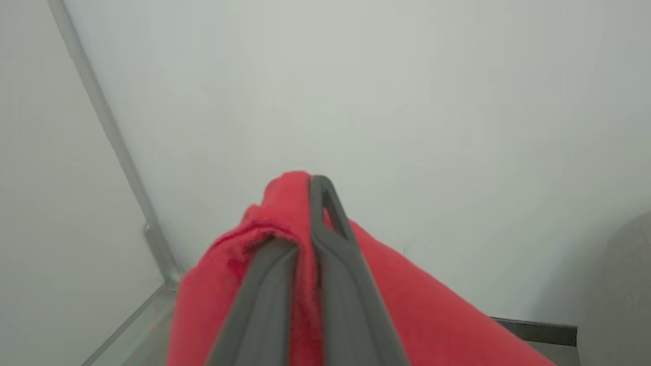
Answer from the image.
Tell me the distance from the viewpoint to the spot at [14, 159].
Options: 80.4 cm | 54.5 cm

54.5 cm

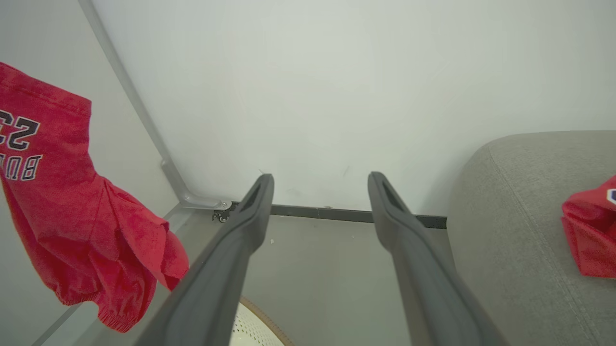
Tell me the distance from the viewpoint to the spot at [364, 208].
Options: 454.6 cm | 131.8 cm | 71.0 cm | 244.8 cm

71.0 cm

